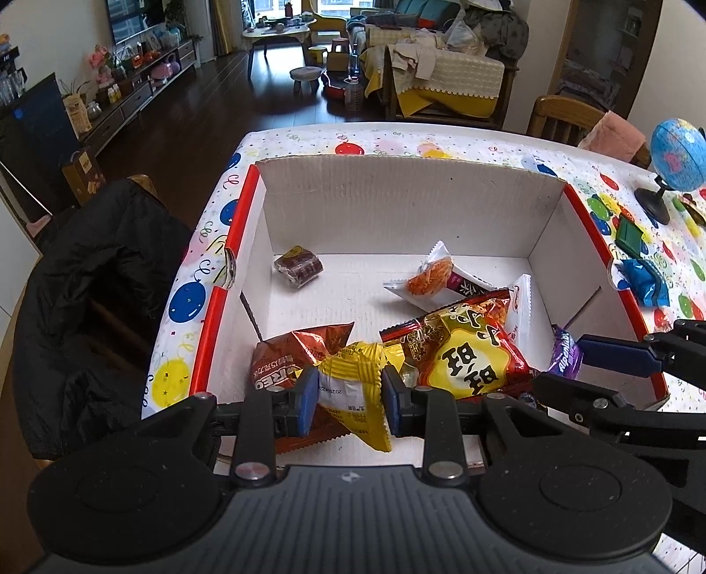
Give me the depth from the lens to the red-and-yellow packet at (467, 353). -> Depth: 19.4 cm.
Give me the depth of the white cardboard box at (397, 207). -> Depth: 27.8 cm.
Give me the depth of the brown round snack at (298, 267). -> Depth: 27.9 cm.
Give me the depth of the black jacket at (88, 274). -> Depth: 32.2 cm.
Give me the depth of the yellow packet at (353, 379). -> Depth: 14.4 cm.
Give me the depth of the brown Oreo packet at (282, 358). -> Depth: 19.6 cm.
